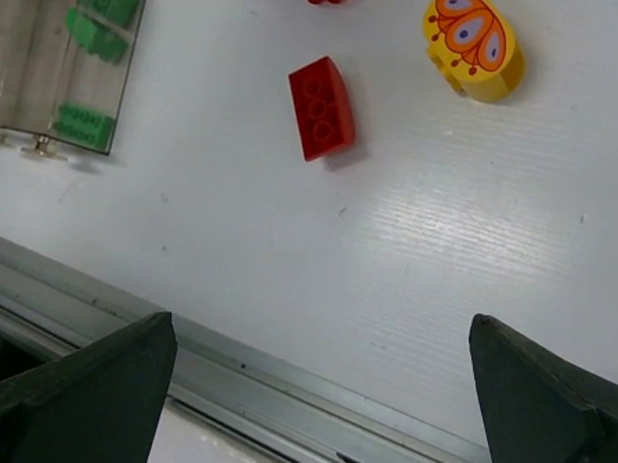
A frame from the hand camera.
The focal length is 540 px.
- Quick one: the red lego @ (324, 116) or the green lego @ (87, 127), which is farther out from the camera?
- the green lego
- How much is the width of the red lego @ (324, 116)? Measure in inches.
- about 1.4 inches
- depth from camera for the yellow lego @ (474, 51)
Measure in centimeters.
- about 29.5 centimeters
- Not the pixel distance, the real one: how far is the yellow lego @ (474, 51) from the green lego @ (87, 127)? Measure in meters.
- about 0.345 meters
